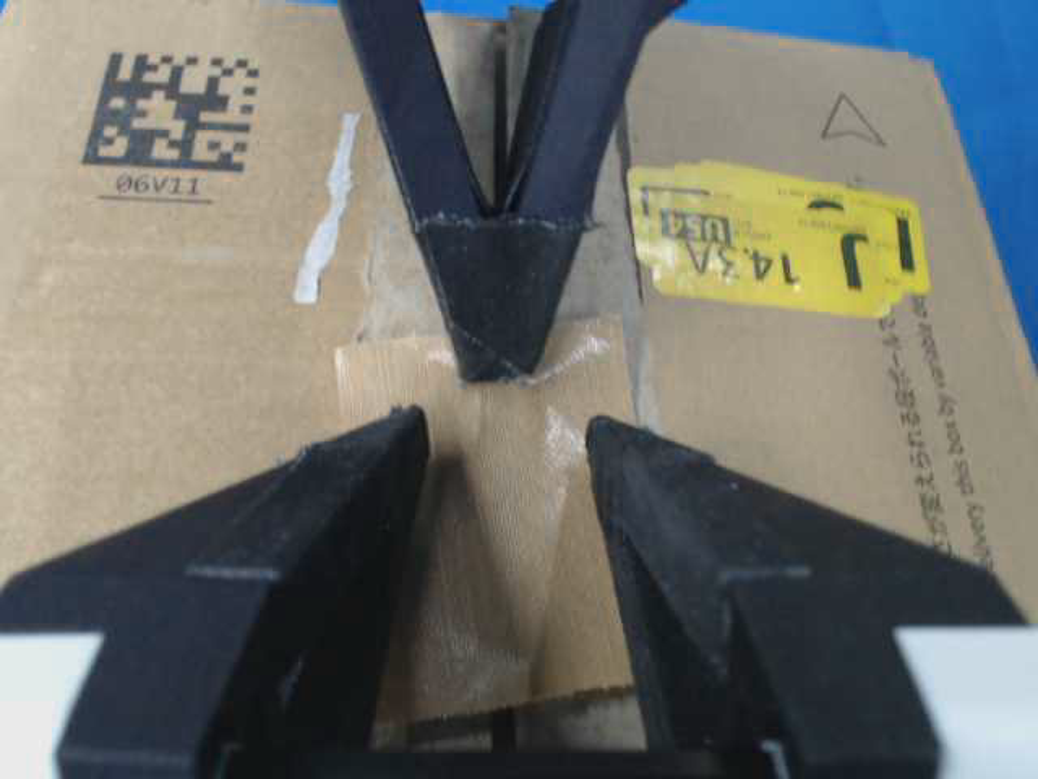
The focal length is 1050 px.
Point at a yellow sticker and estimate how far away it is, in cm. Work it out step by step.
Position in the image: (777, 244)
Edge pixels: (633, 222), (926, 255)
Apparent span = √((926 − 633)² + (255 − 222)²) = 295 px
Actual span ≈ 6.0 cm
Depth = focal length × actual span / apparent span = 1050 × 6.0 / 295 = 21.4 cm
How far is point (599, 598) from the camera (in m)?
0.159
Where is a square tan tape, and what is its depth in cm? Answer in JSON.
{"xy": [488, 552], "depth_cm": 16.0}
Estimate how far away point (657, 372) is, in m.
0.187
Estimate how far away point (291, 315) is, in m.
0.184
